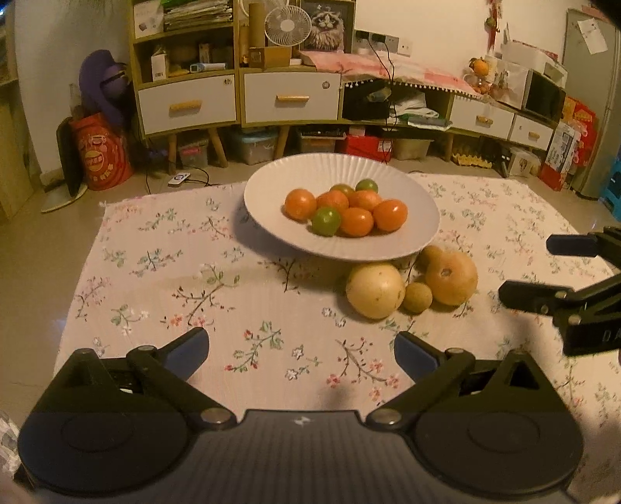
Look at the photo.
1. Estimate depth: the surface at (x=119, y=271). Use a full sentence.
In this image, the depth of the surface at (x=119, y=271) is roughly 9.9 inches.
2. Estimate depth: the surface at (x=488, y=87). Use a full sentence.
In this image, the depth of the surface at (x=488, y=87) is roughly 44.7 inches.
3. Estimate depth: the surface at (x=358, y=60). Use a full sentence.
In this image, the depth of the surface at (x=358, y=60) is roughly 36.4 inches.
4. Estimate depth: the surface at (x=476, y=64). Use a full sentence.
In this image, the depth of the surface at (x=476, y=64) is roughly 41.5 inches.
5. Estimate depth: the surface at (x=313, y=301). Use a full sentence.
In this image, the depth of the surface at (x=313, y=301) is roughly 9.7 inches.
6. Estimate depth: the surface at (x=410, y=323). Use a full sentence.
In this image, the depth of the surface at (x=410, y=323) is roughly 9.2 inches.
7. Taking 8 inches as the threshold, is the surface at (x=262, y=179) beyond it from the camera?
yes
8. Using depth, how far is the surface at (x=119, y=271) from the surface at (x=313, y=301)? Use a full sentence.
The straight-line distance between the surface at (x=119, y=271) and the surface at (x=313, y=301) is 7.7 inches.
